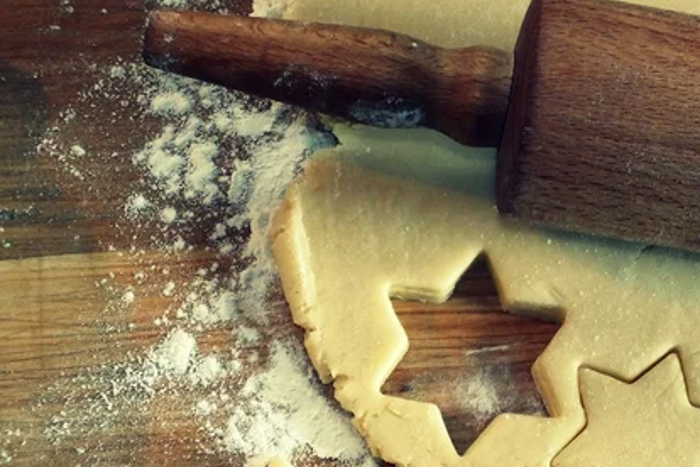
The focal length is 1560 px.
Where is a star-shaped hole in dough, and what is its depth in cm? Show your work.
Location: (470, 356)
Endpoints: (460, 454), (481, 256)
Span in the image = √((481 - 460)² + (454 - 256)²) = 199 px
Physical span ≈ 6.0 cm
Distance from the camera = focal length · physical span / span in the image = 1560 · 6.0 / 199 = 47.0 cm
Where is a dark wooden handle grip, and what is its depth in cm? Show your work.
Location: (339, 70)
Endpoints: (146, 36), (504, 100)
Span in the image = √((504 - 146)² + (100 - 36)²) = 364 px
Physical span ≈ 10.1 cm
Distance from the camera = focal length · physical span / span in the image = 1560 · 10.1 / 364 = 43.3 cm
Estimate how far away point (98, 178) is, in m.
0.482
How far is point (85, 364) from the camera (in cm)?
46.8
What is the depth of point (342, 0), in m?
0.473
